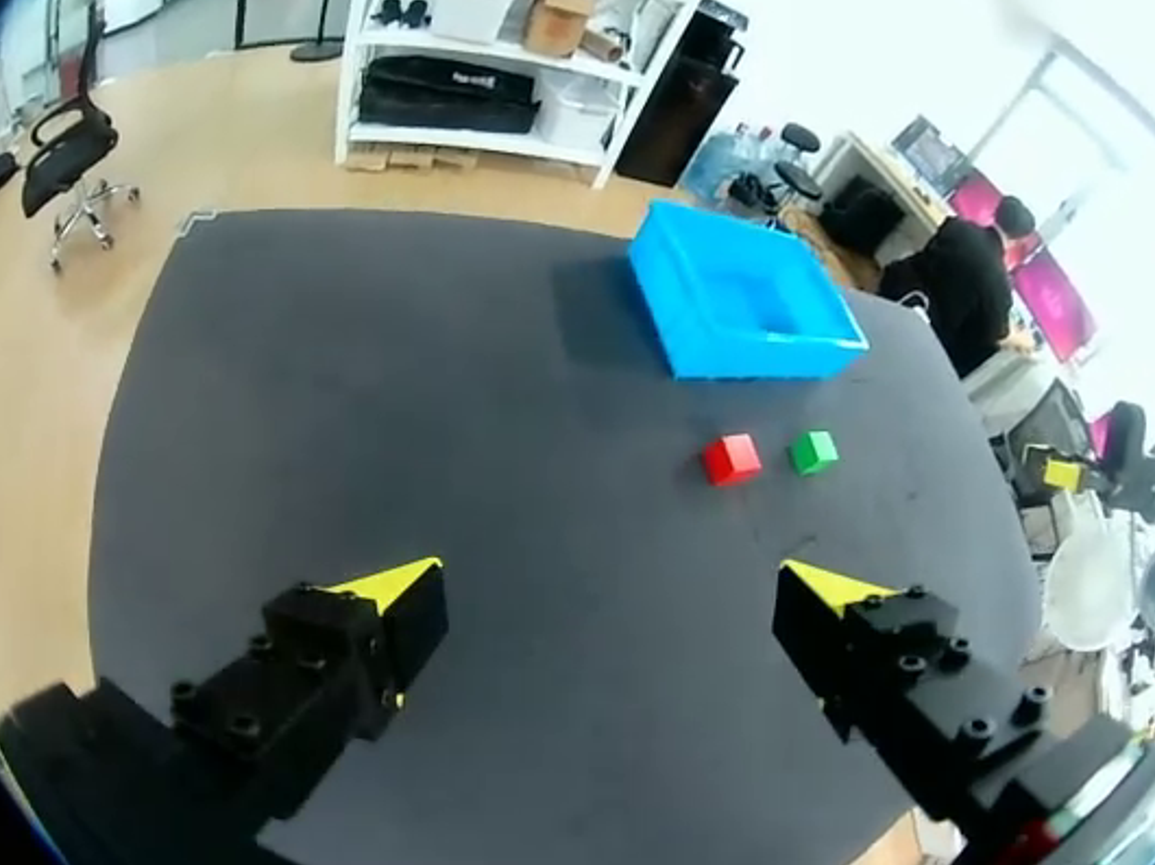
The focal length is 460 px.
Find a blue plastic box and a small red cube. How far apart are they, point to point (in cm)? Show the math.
Blue plastic box: pixel (746, 303), depth ~ 49.3 cm
Small red cube: pixel (731, 460), depth ~ 33.2 cm
Gap in the image plane ~ 16.6 cm
Depth gap = 49.3 - 33.2 = 16.1 cm
Straight-line distance = sqrt(gap in the image plane**2 + depth gap**2) = sqrt(16.6**2 + 16.1**2) = 23.1 cm
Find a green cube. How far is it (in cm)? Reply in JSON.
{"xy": [813, 449], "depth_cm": 38.1}
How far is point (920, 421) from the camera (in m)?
0.55
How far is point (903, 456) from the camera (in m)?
0.49
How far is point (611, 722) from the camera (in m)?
0.23
